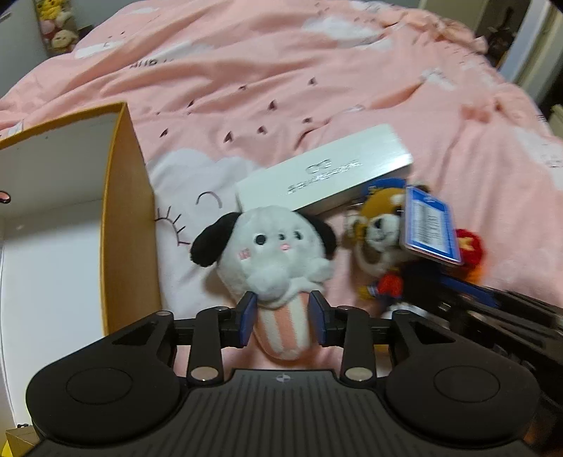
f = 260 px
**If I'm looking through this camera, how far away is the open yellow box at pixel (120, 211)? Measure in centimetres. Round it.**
~13 centimetres

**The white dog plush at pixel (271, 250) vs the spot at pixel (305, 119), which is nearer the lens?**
the white dog plush at pixel (271, 250)

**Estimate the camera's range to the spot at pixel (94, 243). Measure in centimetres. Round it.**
~21 centimetres

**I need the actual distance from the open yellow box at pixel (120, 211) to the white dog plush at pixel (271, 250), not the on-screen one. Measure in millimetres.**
~101 millimetres

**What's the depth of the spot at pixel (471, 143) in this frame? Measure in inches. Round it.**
~9 inches

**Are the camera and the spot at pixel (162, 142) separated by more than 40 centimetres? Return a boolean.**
false

